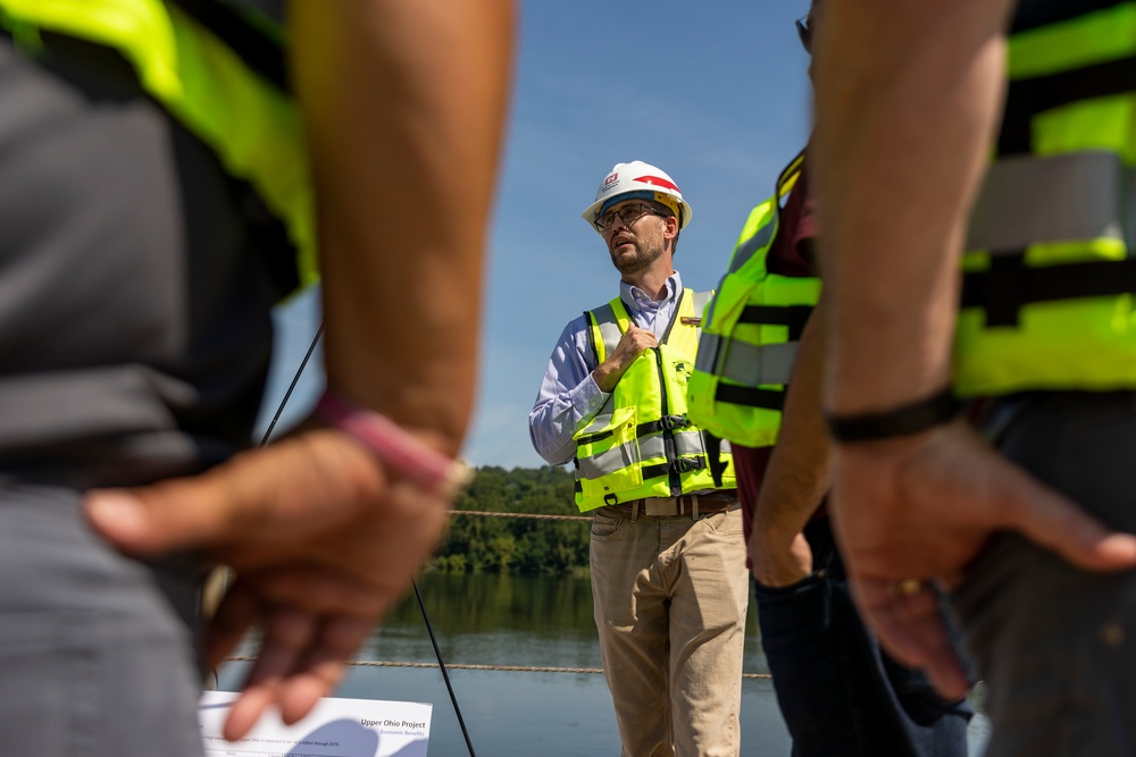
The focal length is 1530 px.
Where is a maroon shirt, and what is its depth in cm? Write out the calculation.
Location: (778, 262)
Opposite edges: (748, 565), (805, 174)
Apparent size = √((805 - 748)² + (565 - 174)²) = 395 px
Actual size ≈ 61.4 cm
Distance from the camera = focal length × actual size / apparent size = 1530 × 61.4 / 395 = 237.8 cm
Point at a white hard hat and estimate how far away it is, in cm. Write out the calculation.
Location: (639, 190)
Opposite edges: (596, 190), (682, 193)
Apparent size = √((682 - 596)² + (193 - 190)²) = 86 px
Actual size ≈ 24.9 cm
Distance from the camera = focal length × actual size / apparent size = 1530 × 24.9 / 86 = 443.0 cm
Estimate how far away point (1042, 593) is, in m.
1.709
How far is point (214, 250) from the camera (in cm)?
167.6
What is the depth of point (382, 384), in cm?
169.6
